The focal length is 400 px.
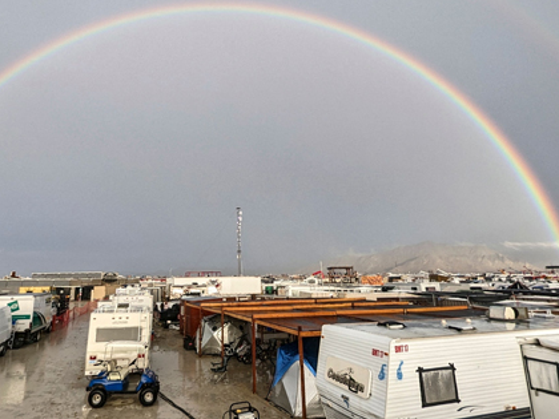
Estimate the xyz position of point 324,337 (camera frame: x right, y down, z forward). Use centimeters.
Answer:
(110, 344, 1097)

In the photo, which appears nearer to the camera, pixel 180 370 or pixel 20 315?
pixel 180 370

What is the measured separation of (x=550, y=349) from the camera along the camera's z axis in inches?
378

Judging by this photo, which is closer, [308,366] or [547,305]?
[308,366]

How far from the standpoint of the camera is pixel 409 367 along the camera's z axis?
28.4 feet

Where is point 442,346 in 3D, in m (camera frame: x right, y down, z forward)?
(3.40, 2.96, 9.14)

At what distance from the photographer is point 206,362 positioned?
825 inches

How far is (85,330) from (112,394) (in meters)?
19.8

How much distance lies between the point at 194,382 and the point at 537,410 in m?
12.2

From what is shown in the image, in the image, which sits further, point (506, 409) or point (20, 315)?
point (20, 315)

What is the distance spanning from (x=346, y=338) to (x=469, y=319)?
4275 mm

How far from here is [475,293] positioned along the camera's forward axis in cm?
4231

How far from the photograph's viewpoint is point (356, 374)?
30.6 ft

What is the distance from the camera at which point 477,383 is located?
9272 mm

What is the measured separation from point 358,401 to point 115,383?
9.30 metres

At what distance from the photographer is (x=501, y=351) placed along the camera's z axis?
32.2 feet

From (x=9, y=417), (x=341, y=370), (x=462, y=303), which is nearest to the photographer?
(x=341, y=370)

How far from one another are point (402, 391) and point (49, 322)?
3089 centimetres

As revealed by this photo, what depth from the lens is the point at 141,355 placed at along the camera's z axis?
613 inches

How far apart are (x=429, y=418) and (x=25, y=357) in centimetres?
2180

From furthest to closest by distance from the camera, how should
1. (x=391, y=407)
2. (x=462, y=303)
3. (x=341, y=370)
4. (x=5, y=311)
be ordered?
(x=462, y=303) > (x=5, y=311) > (x=341, y=370) > (x=391, y=407)

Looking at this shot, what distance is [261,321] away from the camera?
53.7 ft

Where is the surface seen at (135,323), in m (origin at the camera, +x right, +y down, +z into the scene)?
(-6.02, 4.78, 15.96)
